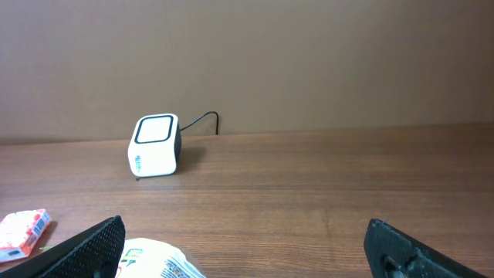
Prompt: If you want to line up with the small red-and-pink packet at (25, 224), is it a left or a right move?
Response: Pretty sure it's left.

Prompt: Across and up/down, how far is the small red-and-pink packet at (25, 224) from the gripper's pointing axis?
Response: You'd move 31.7 centimeters to the left and 18.9 centimeters down.

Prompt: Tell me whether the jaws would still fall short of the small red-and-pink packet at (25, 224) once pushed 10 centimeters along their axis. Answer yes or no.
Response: yes

